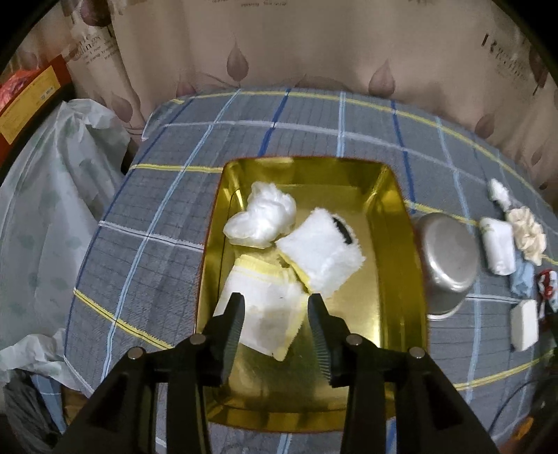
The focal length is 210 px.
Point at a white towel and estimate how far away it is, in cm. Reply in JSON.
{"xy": [276, 300], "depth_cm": 16.4}
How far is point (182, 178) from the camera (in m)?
0.266
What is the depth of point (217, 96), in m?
0.361
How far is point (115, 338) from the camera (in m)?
0.173
